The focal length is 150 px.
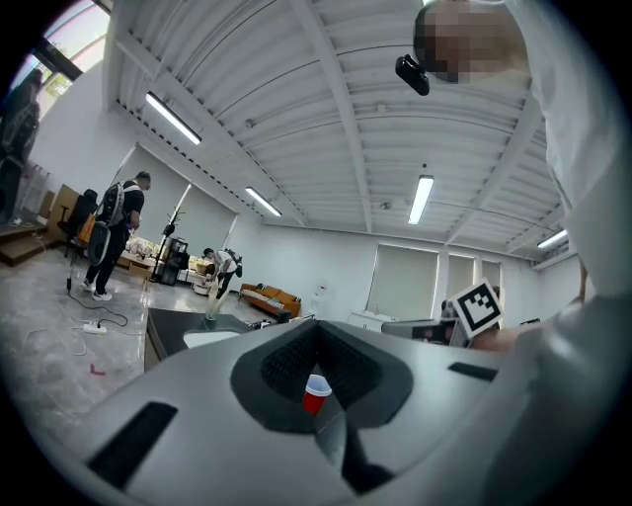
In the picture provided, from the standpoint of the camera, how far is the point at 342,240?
4092mm

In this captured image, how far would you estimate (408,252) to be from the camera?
3.420m

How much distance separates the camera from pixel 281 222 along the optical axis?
4920mm

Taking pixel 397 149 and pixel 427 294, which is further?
pixel 427 294

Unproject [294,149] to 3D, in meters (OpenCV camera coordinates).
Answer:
(-0.324, -1.560, 2.052)

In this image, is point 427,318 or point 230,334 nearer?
point 230,334

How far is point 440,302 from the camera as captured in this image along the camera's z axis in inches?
108.09

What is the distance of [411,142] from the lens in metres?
1.383

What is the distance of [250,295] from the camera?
3766mm

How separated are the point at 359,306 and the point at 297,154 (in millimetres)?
3439

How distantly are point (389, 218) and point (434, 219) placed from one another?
0.977 metres

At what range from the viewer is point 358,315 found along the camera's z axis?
2.811m

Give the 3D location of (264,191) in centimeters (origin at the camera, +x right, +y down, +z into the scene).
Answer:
(-124.0, -141.8, 335.4)

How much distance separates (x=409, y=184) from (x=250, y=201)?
13.661 ft

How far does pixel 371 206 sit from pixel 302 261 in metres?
2.420

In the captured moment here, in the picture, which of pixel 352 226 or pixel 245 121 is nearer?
pixel 245 121

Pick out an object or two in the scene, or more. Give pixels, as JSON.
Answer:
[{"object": "cup", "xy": [316, 391]}]

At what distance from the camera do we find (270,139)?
1.939 m
